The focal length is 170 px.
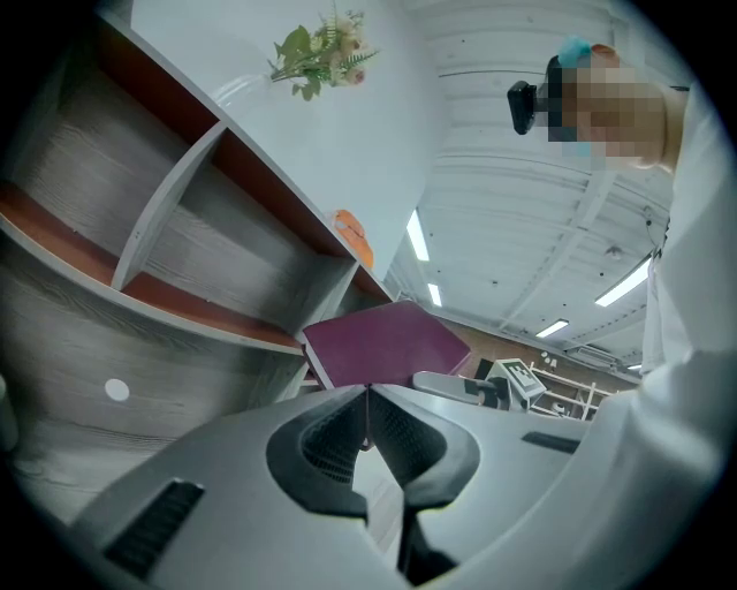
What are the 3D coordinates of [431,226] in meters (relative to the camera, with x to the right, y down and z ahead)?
(0.946, -1.084, 2.481)

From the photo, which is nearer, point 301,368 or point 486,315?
point 301,368

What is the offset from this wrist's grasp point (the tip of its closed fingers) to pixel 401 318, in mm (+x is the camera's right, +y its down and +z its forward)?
(44, -17, 173)

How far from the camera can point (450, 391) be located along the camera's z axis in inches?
6.47

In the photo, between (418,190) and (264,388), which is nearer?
(264,388)

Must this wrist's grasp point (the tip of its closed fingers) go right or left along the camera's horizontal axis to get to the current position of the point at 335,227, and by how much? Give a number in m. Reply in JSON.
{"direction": "left", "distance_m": 0.073}

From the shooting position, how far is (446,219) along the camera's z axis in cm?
221.1

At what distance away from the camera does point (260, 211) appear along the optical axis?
28.6cm

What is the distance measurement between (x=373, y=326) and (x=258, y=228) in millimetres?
289

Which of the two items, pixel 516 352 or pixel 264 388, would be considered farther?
pixel 516 352

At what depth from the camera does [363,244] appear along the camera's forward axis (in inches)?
16.29

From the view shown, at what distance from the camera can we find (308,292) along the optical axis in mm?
392

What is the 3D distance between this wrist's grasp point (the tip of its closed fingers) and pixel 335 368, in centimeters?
9.8

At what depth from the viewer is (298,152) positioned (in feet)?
0.992

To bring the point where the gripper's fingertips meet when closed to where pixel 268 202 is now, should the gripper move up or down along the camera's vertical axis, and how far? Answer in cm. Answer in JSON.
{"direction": "up", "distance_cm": 22.1}

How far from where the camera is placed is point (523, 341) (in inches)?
151.89

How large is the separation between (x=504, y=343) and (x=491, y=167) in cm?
477.1

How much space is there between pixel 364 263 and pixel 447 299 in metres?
4.806

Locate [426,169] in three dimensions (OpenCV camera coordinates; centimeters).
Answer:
(32.9, -73.6, 84.9)

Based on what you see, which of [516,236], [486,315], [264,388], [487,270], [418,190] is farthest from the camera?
[486,315]

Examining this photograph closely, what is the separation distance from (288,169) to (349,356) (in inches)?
15.23

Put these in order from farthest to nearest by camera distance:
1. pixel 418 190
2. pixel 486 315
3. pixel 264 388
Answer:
pixel 486 315
pixel 418 190
pixel 264 388

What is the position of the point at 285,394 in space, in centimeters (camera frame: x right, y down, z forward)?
(-17.6, 20.4, 31.3)

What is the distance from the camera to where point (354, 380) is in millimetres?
181

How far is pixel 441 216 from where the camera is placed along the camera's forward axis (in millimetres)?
2195

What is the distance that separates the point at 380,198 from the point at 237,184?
1.550 feet

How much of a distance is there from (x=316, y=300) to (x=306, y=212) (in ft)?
0.611
